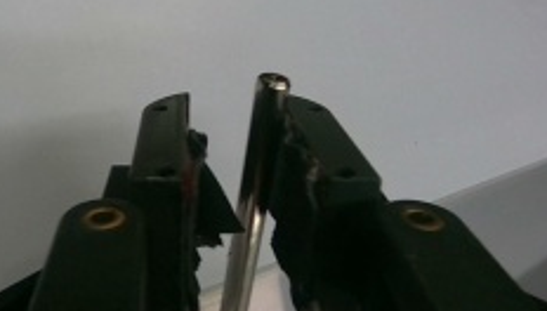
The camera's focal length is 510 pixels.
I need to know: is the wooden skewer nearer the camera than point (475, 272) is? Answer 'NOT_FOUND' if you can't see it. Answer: NOT_FOUND
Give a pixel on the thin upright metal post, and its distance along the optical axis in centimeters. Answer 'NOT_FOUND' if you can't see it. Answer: (251, 220), 10.1 centimeters
